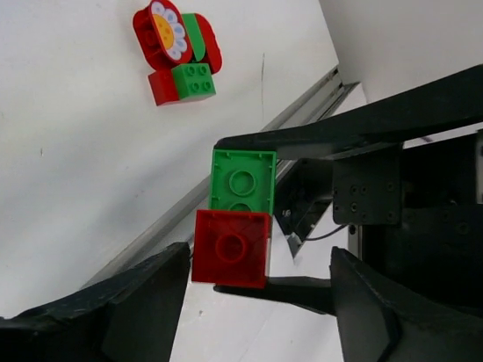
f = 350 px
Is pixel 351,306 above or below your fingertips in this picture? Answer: Pixel 351,306 appears below the fingertips in the picture.
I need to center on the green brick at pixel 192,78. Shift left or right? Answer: Left for the green brick at pixel 192,78.
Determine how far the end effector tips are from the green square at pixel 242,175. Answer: Distance is 4.3 centimetres.
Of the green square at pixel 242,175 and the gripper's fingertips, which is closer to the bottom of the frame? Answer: The gripper's fingertips are nearer the bottom of the frame than the green square at pixel 242,175.
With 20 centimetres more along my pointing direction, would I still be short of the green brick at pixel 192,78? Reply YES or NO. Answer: YES
